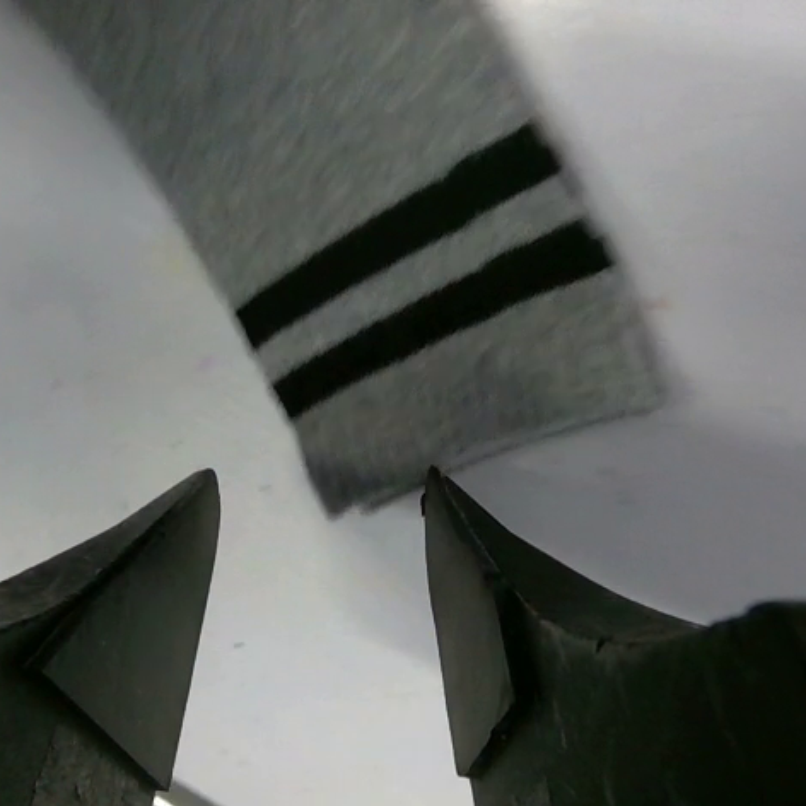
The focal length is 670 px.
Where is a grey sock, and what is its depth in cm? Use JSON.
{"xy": [347, 152], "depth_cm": 13.9}
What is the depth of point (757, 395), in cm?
12.5
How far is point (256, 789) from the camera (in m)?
0.24
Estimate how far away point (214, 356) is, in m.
0.17
